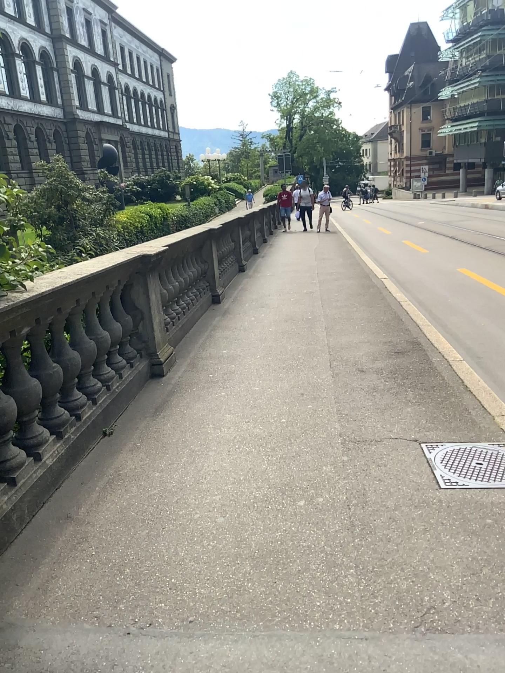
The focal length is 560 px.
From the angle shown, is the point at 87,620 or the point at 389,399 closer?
the point at 87,620

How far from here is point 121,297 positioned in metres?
4.12

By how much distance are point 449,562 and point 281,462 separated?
3.95ft

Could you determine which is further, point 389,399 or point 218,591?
point 389,399

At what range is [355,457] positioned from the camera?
3.38 meters

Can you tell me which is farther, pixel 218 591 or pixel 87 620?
pixel 218 591

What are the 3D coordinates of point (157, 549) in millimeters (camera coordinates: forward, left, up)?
(2543, 425, -1002)

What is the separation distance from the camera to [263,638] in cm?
200

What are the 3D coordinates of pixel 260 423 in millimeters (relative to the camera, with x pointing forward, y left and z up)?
(3953, -64, -665)

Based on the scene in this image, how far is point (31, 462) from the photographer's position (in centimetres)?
276

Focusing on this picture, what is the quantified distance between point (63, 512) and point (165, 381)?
2.04 meters

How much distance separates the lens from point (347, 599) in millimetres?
2176

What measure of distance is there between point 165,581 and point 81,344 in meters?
1.63

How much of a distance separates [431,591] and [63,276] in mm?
2502

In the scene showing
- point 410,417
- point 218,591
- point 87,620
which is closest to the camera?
point 87,620

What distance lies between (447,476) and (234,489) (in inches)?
46.0

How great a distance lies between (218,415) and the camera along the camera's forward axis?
13.5 feet

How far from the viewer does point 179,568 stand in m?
2.41

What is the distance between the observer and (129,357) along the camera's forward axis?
4383 mm

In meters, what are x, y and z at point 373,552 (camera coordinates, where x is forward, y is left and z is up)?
(2.45, -0.54, -0.98)

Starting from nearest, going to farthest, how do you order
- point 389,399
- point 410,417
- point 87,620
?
point 87,620 → point 410,417 → point 389,399

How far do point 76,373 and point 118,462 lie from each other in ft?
1.97

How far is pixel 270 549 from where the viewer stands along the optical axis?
2.51 metres
